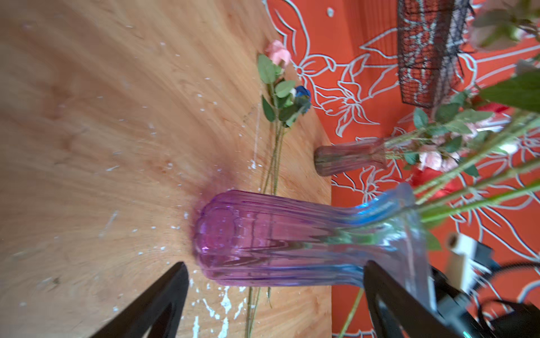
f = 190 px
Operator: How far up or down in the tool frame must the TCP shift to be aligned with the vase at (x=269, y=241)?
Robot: In the gripper's frame, the vertical correction needed to align with the vase at (x=269, y=241) is 59 mm down.
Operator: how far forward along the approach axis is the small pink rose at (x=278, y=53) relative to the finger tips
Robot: About 397 mm along the axis.
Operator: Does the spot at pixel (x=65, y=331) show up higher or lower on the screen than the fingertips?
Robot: In the image, the spot at pixel (x=65, y=331) appears lower than the fingertips.
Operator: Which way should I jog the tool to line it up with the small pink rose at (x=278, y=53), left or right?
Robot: Easy: right.
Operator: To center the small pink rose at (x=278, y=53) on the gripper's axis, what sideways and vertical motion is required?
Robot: The alignment correction needed for the small pink rose at (x=278, y=53) in gripper coordinates is 14 mm right and 101 mm up.
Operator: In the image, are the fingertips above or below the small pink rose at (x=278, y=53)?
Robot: The fingertips appear below the small pink rose at (x=278, y=53) in the image.
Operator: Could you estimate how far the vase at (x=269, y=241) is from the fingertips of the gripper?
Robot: The fingertips are 93 mm from the vase at (x=269, y=241).
